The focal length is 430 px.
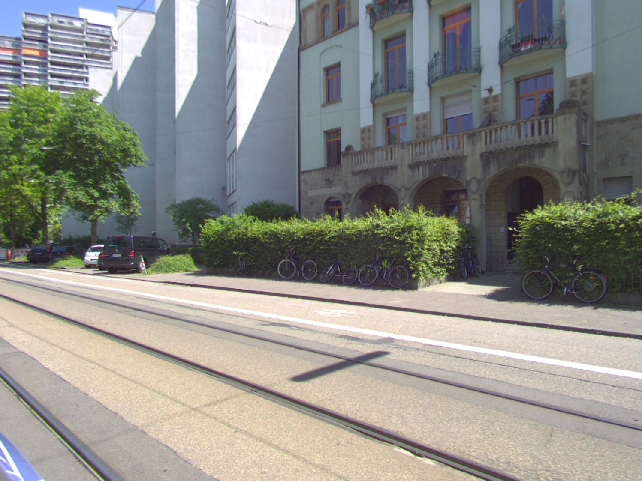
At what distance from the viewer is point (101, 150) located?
94.8 feet

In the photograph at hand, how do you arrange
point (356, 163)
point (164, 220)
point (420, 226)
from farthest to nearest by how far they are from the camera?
1. point (164, 220)
2. point (356, 163)
3. point (420, 226)

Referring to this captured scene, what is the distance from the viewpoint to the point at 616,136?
1367 cm

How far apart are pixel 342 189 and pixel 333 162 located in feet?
14.0

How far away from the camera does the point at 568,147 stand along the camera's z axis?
42.5 feet

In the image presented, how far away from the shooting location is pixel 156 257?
75.5 ft

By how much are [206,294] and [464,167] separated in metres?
9.88

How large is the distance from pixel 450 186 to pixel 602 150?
5548 mm

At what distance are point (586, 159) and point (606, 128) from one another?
1.31 m

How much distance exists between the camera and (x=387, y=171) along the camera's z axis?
17795 mm

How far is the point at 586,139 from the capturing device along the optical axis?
1370 centimetres

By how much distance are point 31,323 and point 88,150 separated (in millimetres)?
24569

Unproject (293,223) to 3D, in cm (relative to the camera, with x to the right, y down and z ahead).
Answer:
(-104, -63, 1632)

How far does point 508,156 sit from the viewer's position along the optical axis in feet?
46.4

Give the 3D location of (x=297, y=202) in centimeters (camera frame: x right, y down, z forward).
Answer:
(-134, -212, 2478)

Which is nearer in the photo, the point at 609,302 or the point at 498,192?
the point at 609,302

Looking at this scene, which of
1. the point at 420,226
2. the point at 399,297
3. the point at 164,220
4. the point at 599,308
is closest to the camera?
the point at 599,308

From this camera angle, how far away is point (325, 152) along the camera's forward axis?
77.2 feet

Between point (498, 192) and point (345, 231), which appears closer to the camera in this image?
point (345, 231)

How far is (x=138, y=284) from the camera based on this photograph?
55.6 ft

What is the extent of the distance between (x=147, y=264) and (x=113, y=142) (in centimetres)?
1060

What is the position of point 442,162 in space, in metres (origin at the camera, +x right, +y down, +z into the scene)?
(4.58, -2.87, 15.87)

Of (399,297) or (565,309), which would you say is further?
(399,297)
